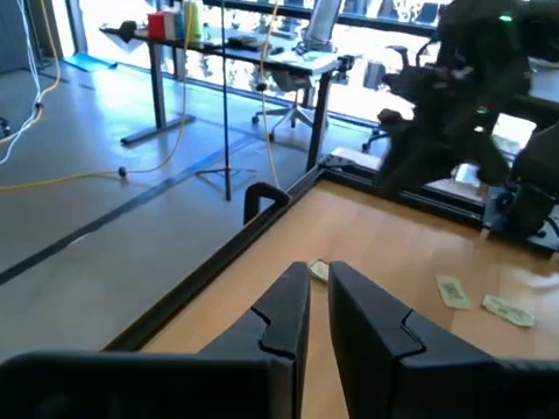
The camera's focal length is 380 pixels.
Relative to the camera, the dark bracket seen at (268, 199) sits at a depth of 68 cm.
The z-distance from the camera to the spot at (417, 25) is 305 cm.
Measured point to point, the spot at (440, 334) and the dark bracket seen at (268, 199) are 62 cm apart.
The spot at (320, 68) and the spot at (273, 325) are 207 cm apart.
